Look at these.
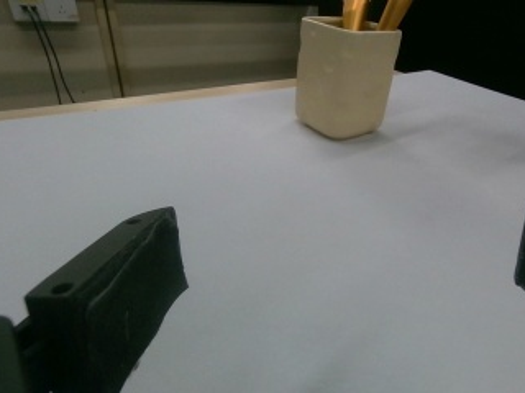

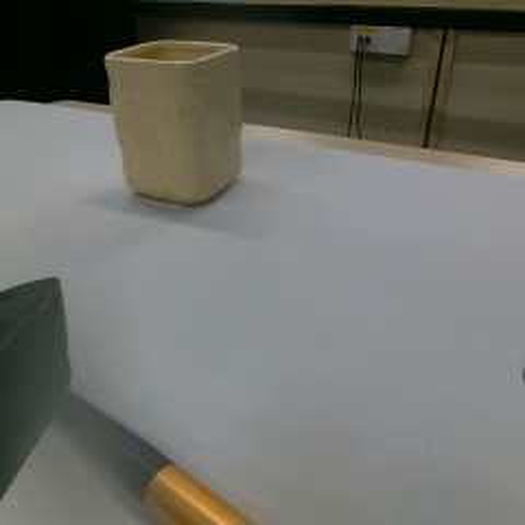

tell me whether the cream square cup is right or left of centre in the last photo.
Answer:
Left
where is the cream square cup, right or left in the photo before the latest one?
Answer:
Right
